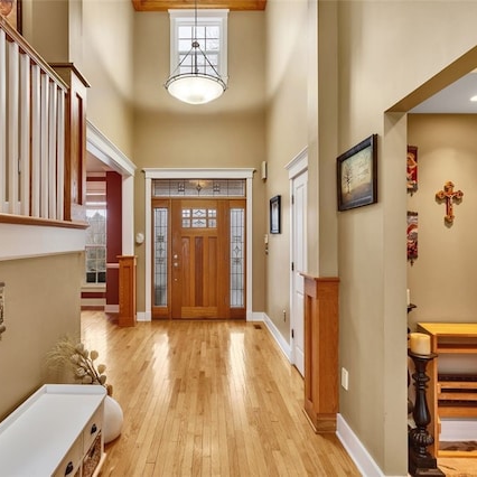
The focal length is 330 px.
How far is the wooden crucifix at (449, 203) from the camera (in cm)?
260.0
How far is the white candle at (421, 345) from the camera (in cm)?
206.6
